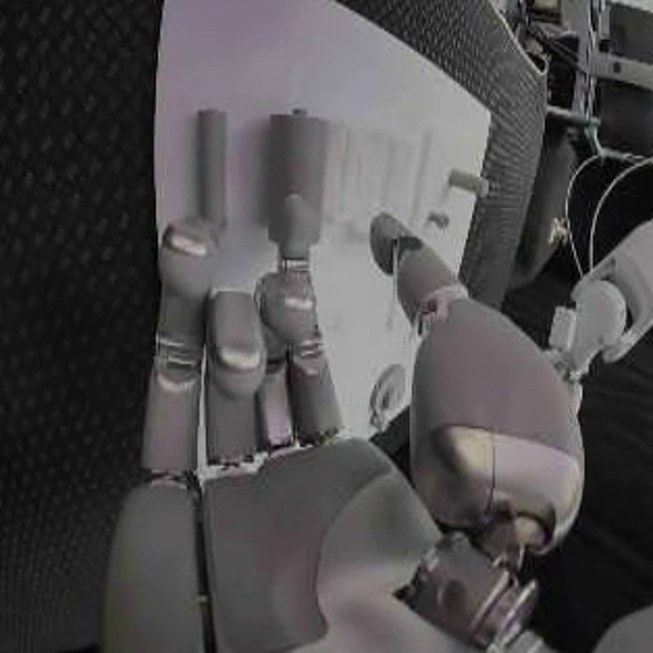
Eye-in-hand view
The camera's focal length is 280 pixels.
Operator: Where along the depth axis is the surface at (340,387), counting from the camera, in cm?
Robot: About 29 cm
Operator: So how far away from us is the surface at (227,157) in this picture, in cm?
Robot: About 14 cm
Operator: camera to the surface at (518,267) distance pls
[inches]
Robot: About 44 in
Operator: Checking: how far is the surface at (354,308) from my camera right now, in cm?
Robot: About 26 cm
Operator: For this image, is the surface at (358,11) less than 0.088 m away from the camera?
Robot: Nope
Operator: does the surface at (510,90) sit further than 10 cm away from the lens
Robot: Yep
